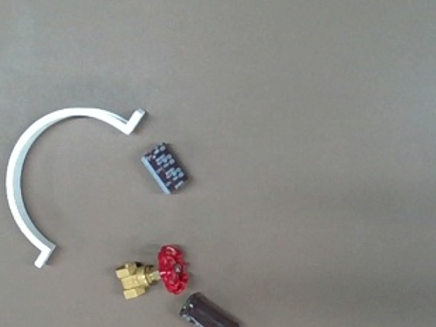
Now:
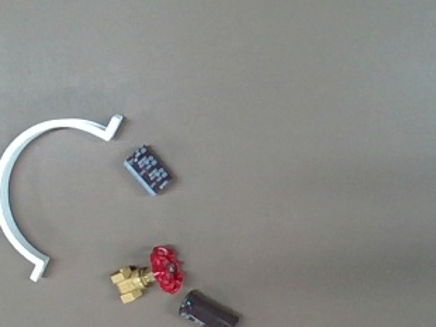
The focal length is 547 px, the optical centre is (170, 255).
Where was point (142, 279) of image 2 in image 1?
[147, 277]
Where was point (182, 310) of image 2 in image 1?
[183, 312]
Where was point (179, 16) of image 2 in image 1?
[212, 17]
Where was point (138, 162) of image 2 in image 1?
[156, 159]
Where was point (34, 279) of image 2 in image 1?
[38, 266]
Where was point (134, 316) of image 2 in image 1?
[135, 313]
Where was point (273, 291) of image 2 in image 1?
[276, 301]
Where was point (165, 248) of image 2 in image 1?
[173, 248]
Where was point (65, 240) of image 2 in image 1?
[73, 229]
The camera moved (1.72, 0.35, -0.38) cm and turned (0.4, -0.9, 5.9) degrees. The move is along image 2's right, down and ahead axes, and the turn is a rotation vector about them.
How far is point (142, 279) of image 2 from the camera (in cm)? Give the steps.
Same point in image 1: (147, 277)
Lens distortion: small
Without the rotation = (147, 277) rotated by (-0.4, 0.9, -5.9) degrees = (158, 283)
Disparity in x = 158 - 142 = 16 px
Pixels from centre = 158 - 170 = -12 px
Depth = (focal length * move right - pixels from centre * move ahead) / disparity = (547 * 1.72 - (-12) * (-0.38)) / 16 = (940.84 - 4.56) / 16 = 936.28 / 16 = 58.5 cm
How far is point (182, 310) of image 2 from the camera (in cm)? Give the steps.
Same point in image 1: (183, 312)
Lens distortion: small
Without the rotation = (183, 312) rotated by (-0.4, 0.9, -5.9) degrees = (198, 314)
Disparity in x = 198 - 182 = 16 px
Pixels from centre = 198 - 170 = 28 px
Depth = (focal length * move right - pixels from centre * move ahead) / disparity = (547 * 1.72 - 28 * (-0.38)) / 16 = (940.84 - (-10.64)) / 16 = 951.48 / 16 = 59.5 cm
